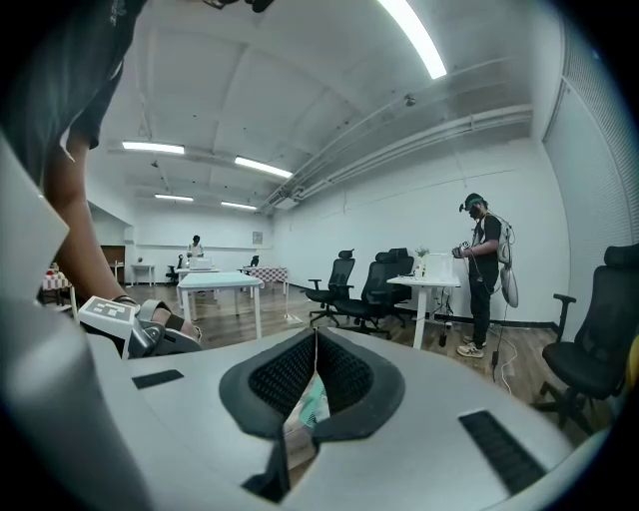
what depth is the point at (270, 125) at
236.9 cm
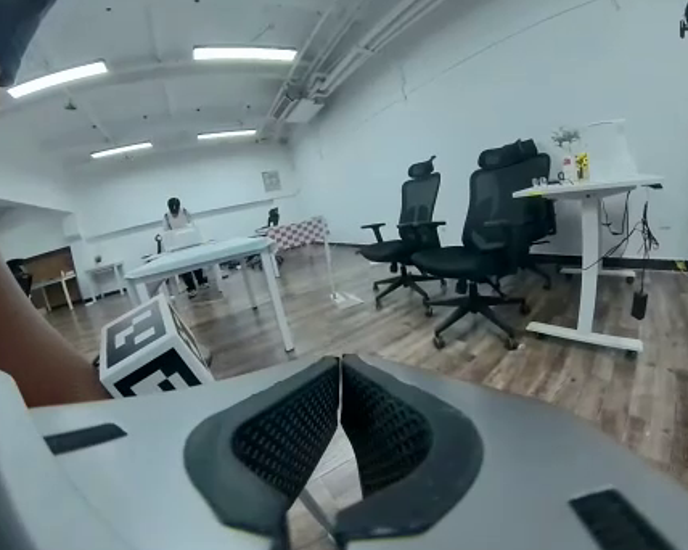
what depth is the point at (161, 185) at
445.8 cm
